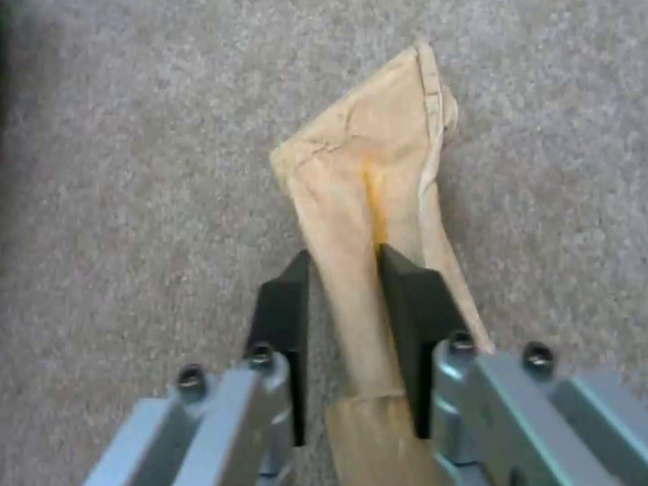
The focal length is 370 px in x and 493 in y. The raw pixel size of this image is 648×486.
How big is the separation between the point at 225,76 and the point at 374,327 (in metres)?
0.153

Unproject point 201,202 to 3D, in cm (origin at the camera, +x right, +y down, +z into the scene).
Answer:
(-6.5, -1.6, 19.5)

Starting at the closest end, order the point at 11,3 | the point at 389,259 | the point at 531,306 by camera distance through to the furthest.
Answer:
1. the point at 389,259
2. the point at 531,306
3. the point at 11,3

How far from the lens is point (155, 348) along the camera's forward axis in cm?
17.2

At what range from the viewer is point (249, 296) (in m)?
0.174

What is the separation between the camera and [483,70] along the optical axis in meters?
0.201

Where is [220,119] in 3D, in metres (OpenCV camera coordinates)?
(-0.060, -0.054, 0.212)

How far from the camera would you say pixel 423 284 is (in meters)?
0.111

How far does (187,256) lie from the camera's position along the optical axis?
18.5cm

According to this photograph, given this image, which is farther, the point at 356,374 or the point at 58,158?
the point at 58,158

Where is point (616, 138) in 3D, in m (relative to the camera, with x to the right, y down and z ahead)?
(0.141, -0.038, 0.179)

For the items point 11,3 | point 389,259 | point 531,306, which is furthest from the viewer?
point 11,3

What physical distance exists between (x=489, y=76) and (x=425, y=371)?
5.99 inches

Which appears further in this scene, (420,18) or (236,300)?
(420,18)

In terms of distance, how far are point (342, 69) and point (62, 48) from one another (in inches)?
7.71

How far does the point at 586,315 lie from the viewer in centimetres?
15.5

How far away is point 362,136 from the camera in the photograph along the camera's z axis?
0.504 ft

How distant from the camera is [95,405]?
0.166 metres

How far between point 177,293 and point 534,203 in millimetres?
172

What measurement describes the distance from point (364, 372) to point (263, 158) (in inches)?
4.20

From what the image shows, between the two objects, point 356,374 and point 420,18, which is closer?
point 356,374

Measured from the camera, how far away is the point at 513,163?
7.14 inches

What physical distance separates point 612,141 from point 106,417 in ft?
0.834
